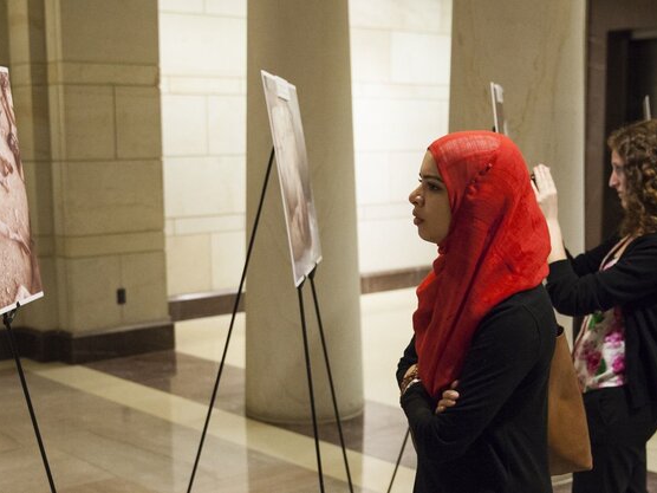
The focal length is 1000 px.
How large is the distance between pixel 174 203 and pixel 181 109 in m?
0.99

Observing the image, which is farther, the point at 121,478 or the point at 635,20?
the point at 635,20

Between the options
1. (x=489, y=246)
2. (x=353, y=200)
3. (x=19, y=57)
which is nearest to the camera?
(x=489, y=246)

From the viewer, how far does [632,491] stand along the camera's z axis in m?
3.63

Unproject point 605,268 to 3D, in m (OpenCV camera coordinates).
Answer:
(1.01, 0.08, 3.67)

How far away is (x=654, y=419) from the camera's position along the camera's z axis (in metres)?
3.62

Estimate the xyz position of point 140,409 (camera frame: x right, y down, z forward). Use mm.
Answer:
(-1312, 1135, 6976)

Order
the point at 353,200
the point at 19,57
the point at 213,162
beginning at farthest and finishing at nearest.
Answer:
the point at 213,162 > the point at 19,57 > the point at 353,200

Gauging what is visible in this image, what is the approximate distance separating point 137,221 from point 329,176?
2906 millimetres

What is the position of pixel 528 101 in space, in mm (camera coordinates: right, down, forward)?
(1056, -767, 5314)

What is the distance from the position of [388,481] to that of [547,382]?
2.95 metres

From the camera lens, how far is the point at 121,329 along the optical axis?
341 inches

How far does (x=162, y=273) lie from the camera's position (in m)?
9.01

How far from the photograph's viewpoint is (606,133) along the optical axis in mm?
12983

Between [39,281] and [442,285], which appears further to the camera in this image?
[39,281]

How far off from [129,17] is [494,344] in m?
6.83

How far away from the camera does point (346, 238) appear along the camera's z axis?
258 inches

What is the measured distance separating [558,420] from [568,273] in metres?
0.91

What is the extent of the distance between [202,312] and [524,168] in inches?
332

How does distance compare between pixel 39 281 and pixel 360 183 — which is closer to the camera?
pixel 39 281

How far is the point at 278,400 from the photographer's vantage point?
654 centimetres

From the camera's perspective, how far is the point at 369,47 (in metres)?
12.2

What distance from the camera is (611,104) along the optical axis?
42.5 ft
